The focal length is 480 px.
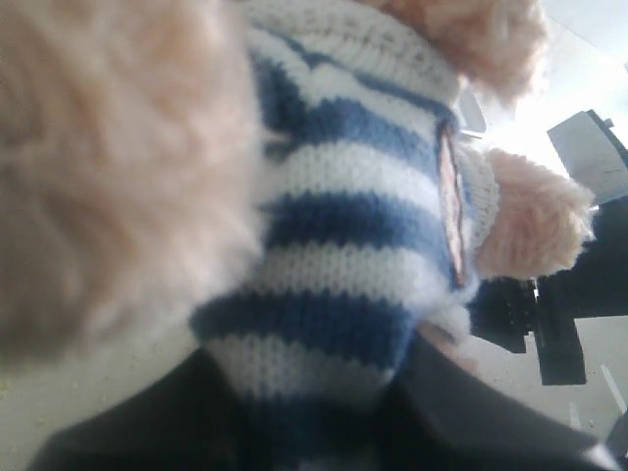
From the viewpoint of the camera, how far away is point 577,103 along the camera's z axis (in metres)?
0.999

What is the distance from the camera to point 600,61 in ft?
4.619

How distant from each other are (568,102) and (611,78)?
616mm

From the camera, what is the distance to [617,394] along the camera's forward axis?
1.690 feet

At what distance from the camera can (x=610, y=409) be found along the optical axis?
19.30 inches

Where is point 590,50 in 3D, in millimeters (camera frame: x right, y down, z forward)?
(783, -459, 1374)

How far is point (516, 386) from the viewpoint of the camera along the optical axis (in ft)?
1.319

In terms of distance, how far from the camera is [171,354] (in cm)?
22.4

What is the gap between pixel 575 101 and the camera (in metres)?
0.995

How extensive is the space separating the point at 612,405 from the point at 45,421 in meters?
0.528

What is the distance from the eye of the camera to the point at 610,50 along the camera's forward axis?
150.2 cm

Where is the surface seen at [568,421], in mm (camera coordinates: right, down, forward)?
(225, 183, 429)

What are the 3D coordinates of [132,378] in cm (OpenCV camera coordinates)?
(-7.6, 7.0, 20.8)

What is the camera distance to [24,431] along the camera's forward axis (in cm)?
17.7
